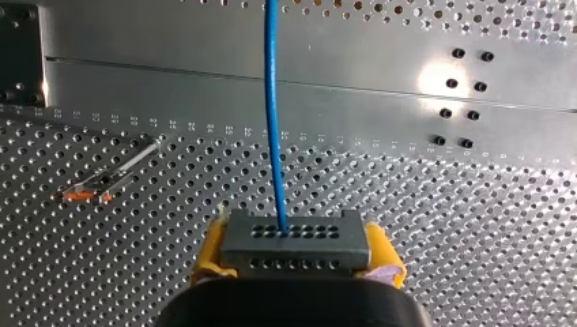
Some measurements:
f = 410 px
Would you say the surface at (361, 18) lies more than 20 centimetres from where the camera is? Yes or no? yes
how far away is the surface at (76, 93) from the camera in this shot 43 centimetres
Are the camera and the surface at (455, 269) separated by more than 100 centimetres? Yes or no? no
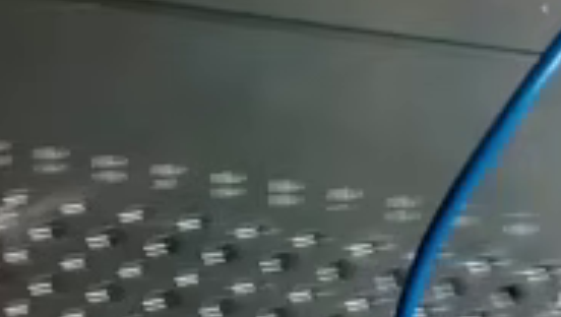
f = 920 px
Would you say the surface at (169, 300) lies more than 50 centimetres from where the camera is? Yes or no? no
how far away is the surface at (248, 220) from the camera in this shot 32 centimetres
Are the camera and the surface at (117, 123) separated by more than 10 centimetres? Yes or no? yes
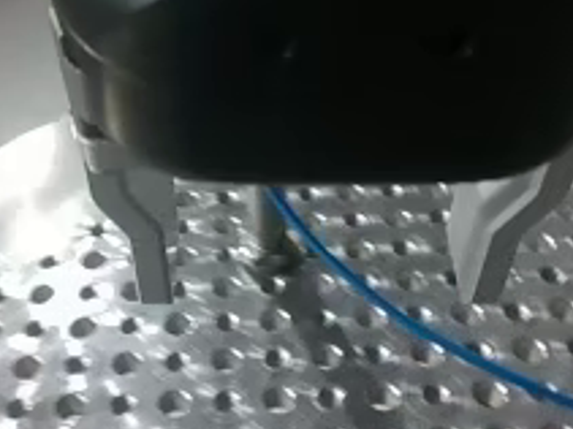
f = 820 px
Would you say the thin upright post @ (270, 221) lies more than 49 centimetres from where the camera is? Yes or no? no
how far away is the surface at (120, 237) from the camera in this shot 27 centimetres
Are the camera and the surface at (169, 357) separated by more than 14 centimetres? Yes or no? yes
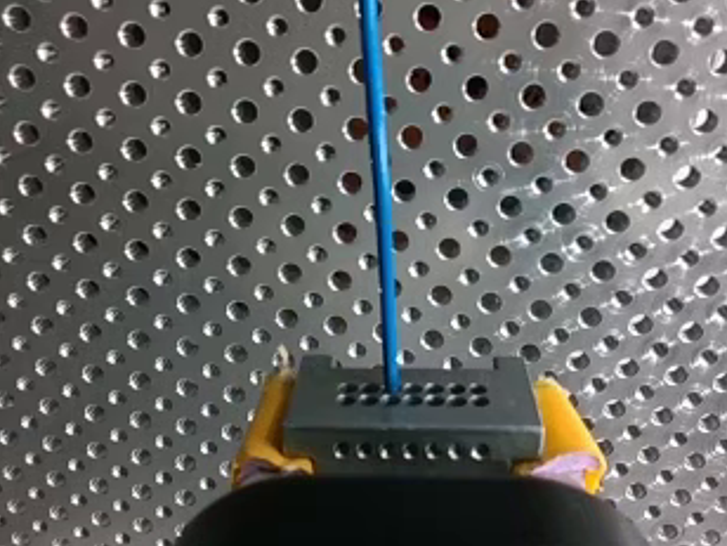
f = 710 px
Would you say the grey connector @ (414, 407) lies more than 20 centimetres from where the camera is? Yes or no? no
how far away is the surface at (558, 48) from the camera in this shot 24 centimetres
Are the camera and the surface at (67, 62) separated by more than 15 centimetres? Yes or no? yes
